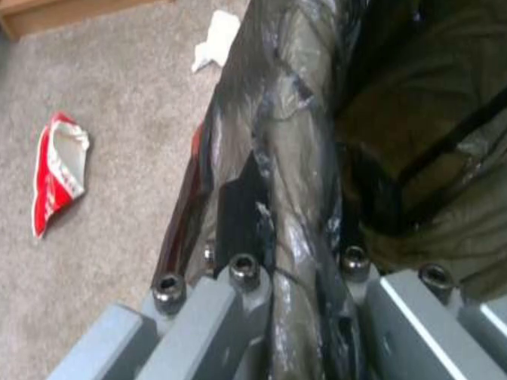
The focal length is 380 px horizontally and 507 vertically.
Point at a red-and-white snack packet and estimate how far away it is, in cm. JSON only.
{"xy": [56, 167], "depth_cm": 58.4}
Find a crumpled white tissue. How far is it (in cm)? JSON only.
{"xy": [215, 40], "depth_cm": 68.6}
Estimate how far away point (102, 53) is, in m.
0.778
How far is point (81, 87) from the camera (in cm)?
74.8
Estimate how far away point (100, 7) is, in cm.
82.2
